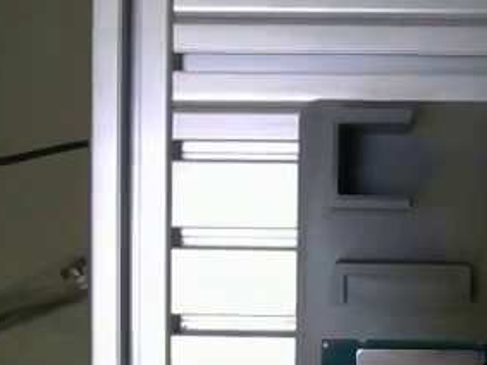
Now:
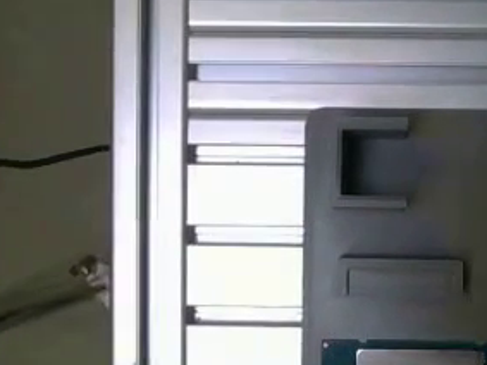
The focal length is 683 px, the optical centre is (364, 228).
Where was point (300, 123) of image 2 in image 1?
[293, 116]
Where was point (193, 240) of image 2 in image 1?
[179, 243]
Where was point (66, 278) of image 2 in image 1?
[57, 280]
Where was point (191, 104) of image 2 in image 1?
[176, 96]
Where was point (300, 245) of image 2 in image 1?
[293, 248]
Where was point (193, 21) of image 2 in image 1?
[178, 7]
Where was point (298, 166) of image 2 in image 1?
[292, 163]
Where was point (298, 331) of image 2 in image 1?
[291, 341]
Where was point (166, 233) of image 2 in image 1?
[149, 236]
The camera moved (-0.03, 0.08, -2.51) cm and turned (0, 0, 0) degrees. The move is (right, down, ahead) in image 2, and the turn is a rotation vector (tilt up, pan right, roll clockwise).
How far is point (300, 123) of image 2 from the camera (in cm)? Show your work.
Match in image 1: (293, 116)
Lens distortion: small
Without the rotation = (293, 116) rotated by (0, 0, 0) degrees = (293, 116)
Shift in x = 293 − 300 = -7 px, too small to triangulate
Estimated depth ≈ 33.1 cm
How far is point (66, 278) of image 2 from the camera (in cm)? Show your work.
Match in image 1: (57, 280)
Lens distortion: small
Without the rotation = (57, 280) rotated by (0, 0, 0) degrees = (57, 280)
Shift in x = 57 − 66 = -9 px, too small to triangulate
Estimated depth ≈ 116.9 cm
